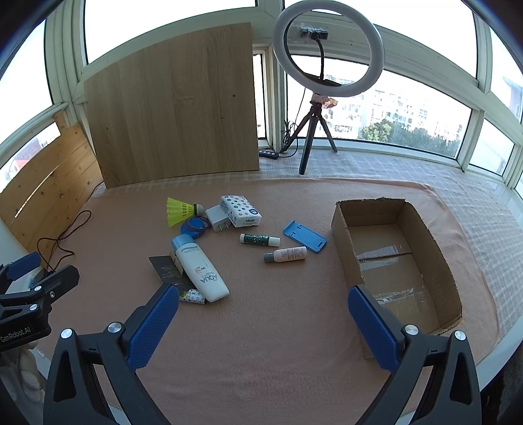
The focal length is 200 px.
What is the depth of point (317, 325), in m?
0.26
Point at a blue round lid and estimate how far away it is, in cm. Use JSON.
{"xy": [180, 239], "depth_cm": 34.0}
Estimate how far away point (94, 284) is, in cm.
30.5
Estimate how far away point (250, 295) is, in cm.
29.7
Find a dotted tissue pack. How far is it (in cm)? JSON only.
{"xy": [242, 214], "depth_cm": 36.1}
